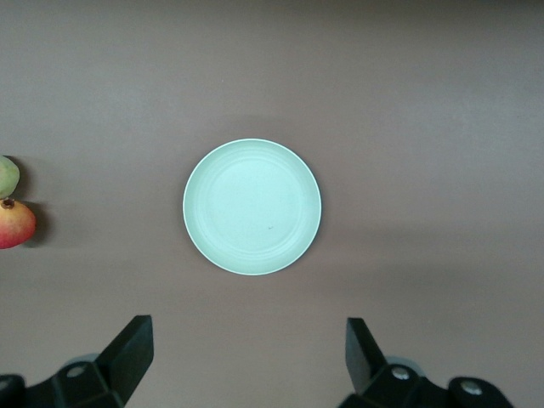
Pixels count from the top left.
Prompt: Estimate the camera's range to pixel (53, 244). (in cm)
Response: Around 57.5 centimetres.

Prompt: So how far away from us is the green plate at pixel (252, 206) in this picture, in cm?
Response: Around 56.1 centimetres.

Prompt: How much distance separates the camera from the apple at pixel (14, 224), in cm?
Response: Around 51.1 centimetres.

